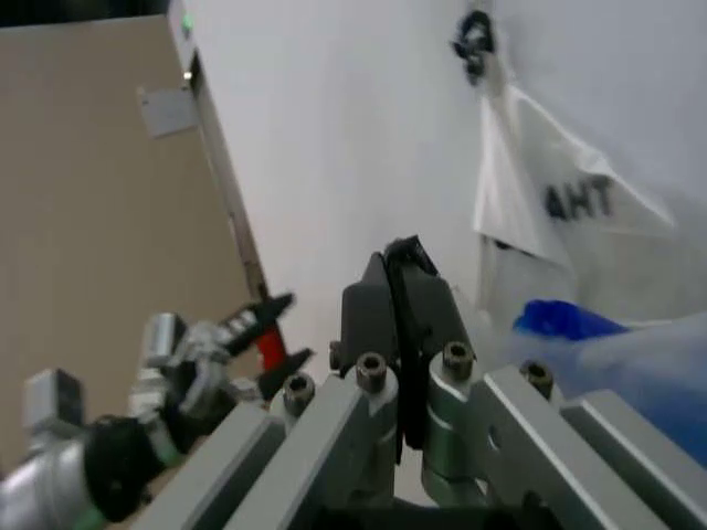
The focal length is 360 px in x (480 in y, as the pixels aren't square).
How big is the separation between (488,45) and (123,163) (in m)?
2.128

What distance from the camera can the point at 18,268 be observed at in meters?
1.669

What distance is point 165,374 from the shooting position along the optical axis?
306 millimetres

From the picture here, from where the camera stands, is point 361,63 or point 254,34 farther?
point 254,34

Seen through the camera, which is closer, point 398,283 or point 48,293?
point 398,283

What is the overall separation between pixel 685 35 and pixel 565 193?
133 mm

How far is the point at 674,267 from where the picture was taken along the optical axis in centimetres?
32.7

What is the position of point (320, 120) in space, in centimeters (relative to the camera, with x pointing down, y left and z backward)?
(-21.3, 6.0, -69.2)

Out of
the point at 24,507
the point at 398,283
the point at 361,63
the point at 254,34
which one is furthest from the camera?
the point at 254,34

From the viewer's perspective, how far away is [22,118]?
174.5cm

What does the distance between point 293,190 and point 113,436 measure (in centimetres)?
58.8

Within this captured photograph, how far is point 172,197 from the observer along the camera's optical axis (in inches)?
82.55

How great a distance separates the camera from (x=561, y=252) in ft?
1.284

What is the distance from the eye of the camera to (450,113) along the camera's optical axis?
1.596ft

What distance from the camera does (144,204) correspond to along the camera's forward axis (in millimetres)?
2006

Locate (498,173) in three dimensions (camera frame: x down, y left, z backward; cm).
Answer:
(-8.4, -17.3, -42.3)

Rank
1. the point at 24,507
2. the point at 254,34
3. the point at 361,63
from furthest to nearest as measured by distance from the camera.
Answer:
the point at 254,34 → the point at 361,63 → the point at 24,507

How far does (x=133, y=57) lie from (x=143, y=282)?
1.005 m

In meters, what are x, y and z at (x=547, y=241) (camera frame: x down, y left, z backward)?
(-0.022, -0.217, -0.396)

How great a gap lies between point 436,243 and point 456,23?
0.746ft

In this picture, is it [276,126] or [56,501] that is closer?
[56,501]

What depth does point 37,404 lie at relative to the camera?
1.005ft

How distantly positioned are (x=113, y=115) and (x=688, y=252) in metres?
2.409
